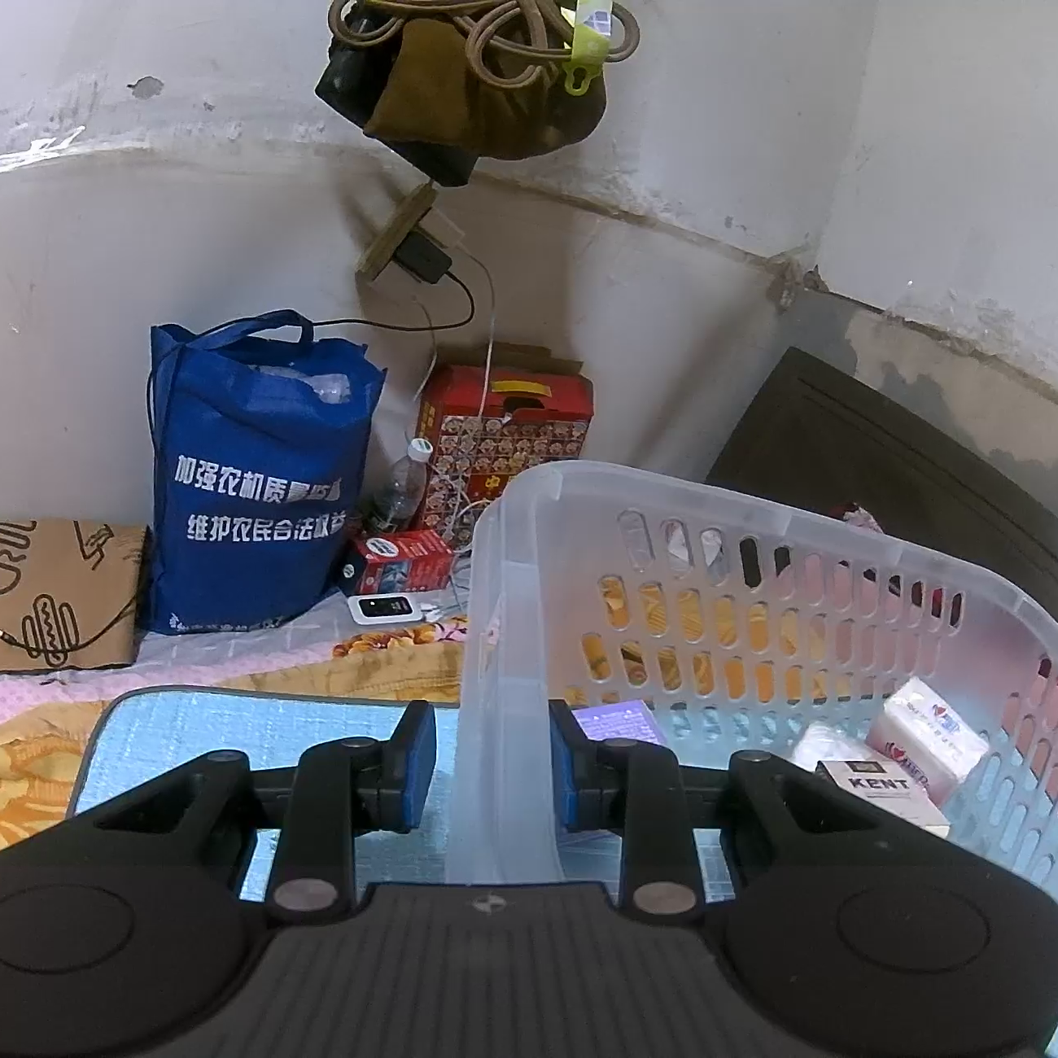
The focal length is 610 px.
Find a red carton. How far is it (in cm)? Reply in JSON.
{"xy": [535, 420], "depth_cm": 85.4}
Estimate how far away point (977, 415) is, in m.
0.75
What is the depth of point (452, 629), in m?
0.73
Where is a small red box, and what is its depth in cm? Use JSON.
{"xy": [413, 560], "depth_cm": 82.3}
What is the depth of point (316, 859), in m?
0.07
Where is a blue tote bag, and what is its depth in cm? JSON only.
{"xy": [260, 465], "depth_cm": 59.0}
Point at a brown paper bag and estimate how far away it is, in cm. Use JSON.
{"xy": [15, 596], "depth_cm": 56.2}
